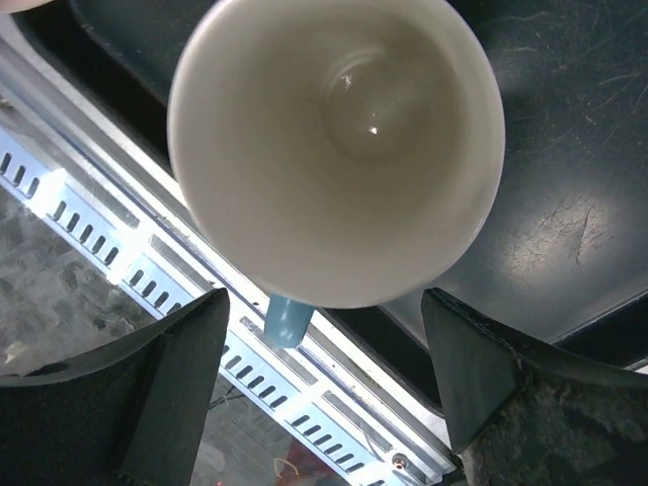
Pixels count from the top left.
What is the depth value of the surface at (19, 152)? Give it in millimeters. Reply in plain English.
From the lens, the surface at (19, 152) is about 245 mm away.
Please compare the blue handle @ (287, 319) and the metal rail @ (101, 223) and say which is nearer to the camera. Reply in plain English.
Out of the blue handle @ (287, 319) and the metal rail @ (101, 223), closest to the camera is the blue handle.
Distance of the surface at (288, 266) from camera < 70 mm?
No
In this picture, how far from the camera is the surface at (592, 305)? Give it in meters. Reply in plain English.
From where the picture was taken, the surface at (592, 305) is about 0.199 m away.
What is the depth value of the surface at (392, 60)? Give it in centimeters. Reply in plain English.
The surface at (392, 60) sits 15.3 cm from the camera.
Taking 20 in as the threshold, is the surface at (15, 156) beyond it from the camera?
No
